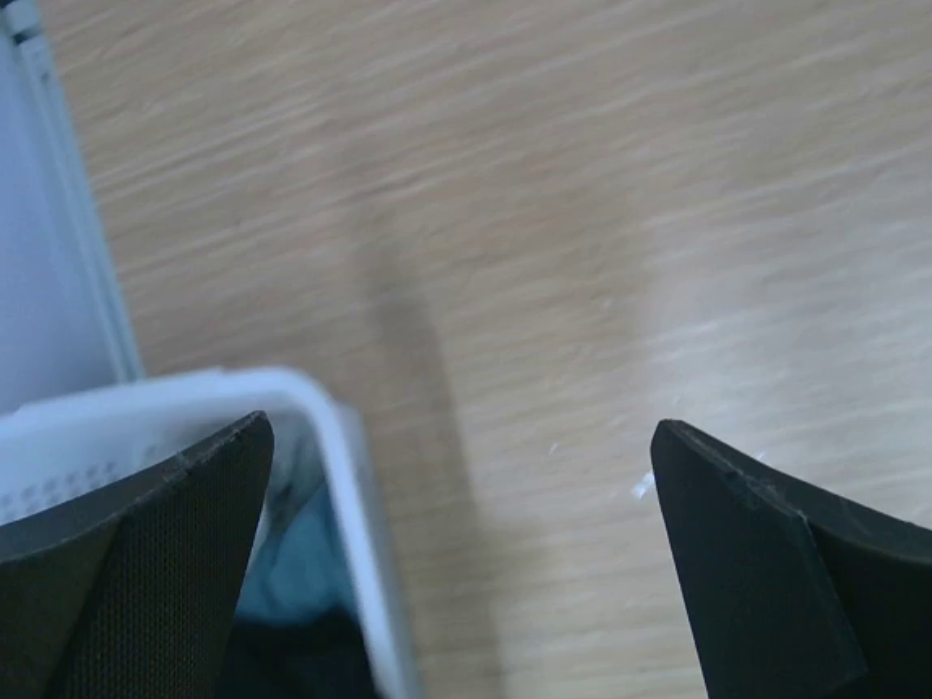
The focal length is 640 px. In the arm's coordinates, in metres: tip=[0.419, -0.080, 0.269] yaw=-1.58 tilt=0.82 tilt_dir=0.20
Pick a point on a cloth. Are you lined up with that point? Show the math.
Cloth: pixel (294, 678)
Spot straight below the gripper: (561, 347)
Gap right in the picture ≈ -0.131 m
Gap up in the picture ≈ -0.172 m
Picture right, in the arm's axes = (cos(yaw), sin(yaw)) = (cos(-1.58), sin(-1.58)) = (-0.009, -1.000)
Picture up, in the arm's axes = (-sin(yaw), cos(yaw)) = (1.000, -0.009)
Move = gap right * picture right + gap up * picture up = -0.131 * (-0.009, -1.000) + (-0.172) * (1.000, -0.009) = (-0.171, 0.133) m
Goal = tip + move = (0.419, -0.080) + (-0.171, 0.133) = (0.248, 0.053) m
Distance to move = sqrt((-0.171)^2 + 0.133^2) = 0.217 m
Lined up (within 0.02 m)? 0.217 >= 0.02, so no
